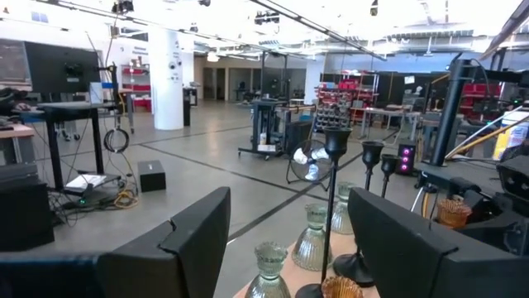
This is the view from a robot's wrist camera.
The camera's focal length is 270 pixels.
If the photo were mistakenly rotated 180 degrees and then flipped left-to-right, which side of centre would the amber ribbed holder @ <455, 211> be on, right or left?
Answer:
right
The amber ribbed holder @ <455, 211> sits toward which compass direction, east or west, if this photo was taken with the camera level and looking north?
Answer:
east
